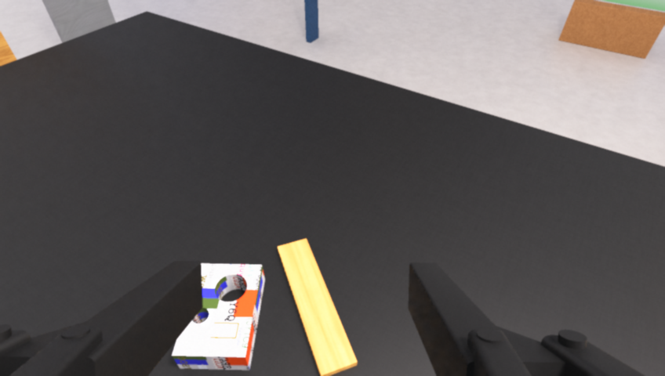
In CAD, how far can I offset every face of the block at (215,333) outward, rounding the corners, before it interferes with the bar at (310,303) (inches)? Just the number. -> 0.8
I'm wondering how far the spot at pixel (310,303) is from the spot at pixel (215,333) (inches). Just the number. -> 3.4
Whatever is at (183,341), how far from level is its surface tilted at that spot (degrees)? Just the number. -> 0
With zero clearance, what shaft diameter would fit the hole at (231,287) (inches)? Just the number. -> 1.1
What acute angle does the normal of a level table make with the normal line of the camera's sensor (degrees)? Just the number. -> 46
